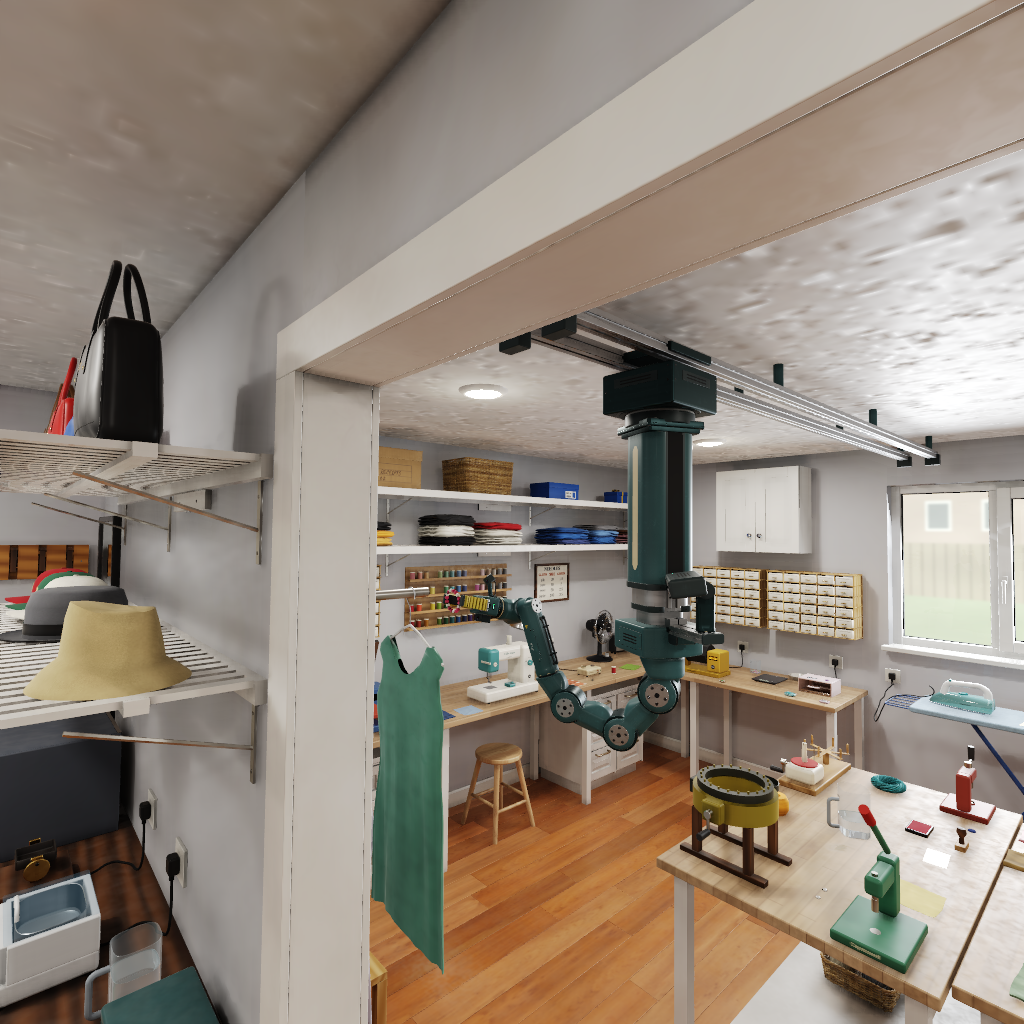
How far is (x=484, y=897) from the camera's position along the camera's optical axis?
2817 mm

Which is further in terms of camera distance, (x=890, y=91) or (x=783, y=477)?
(x=783, y=477)

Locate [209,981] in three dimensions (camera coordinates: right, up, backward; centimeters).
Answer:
(-61.6, -95.6, -116.1)

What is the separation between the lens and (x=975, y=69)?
0.304 m

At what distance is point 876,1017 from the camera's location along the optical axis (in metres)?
1.923

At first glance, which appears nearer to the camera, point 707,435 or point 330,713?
point 330,713

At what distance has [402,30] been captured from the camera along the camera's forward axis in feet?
2.164

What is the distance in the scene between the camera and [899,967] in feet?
4.292

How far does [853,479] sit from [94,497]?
4.333 meters

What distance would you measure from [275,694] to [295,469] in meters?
0.358

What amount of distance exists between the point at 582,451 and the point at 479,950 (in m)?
2.870

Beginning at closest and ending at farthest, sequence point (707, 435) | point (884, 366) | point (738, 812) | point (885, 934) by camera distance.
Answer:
point (885, 934) < point (738, 812) < point (884, 366) < point (707, 435)

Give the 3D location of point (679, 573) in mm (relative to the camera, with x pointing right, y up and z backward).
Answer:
(422, -155, -1436)

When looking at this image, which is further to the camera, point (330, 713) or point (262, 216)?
point (262, 216)

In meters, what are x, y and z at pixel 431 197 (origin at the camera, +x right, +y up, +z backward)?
(-0.090, 0.352, -0.639)

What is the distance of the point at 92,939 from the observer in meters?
1.202

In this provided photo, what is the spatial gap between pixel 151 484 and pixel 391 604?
2.086 metres

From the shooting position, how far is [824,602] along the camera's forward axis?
3.793 meters

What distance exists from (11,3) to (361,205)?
40.6 cm

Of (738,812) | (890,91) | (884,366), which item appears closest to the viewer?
(890,91)

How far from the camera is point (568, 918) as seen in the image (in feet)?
8.755

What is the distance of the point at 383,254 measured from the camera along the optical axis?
0.717 m

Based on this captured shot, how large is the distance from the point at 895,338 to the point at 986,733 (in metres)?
2.879
